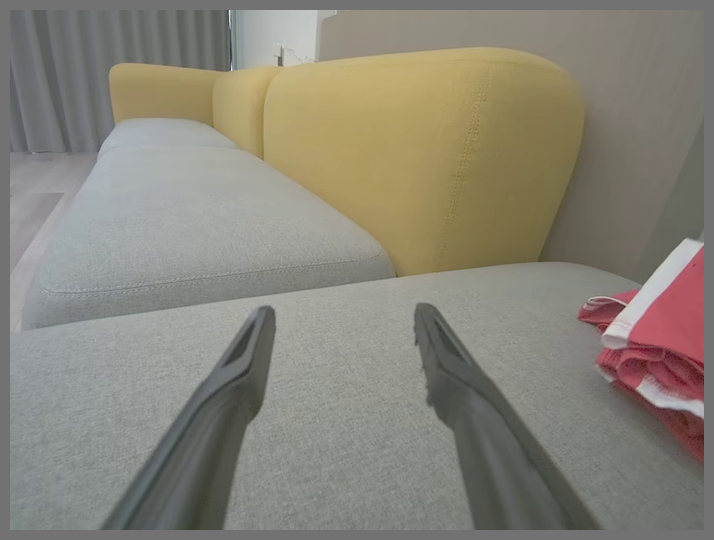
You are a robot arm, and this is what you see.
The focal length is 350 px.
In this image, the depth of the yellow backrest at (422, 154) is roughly 63 cm.
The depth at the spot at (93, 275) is 44 cm.
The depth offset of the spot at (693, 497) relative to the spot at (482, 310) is -18 cm.
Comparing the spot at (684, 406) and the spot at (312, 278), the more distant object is the spot at (312, 278).
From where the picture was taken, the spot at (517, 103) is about 56 cm away.
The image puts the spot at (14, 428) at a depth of 19 cm.
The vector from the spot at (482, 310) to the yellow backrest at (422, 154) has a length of 35 cm.
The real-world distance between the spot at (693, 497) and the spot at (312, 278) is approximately 47 cm.
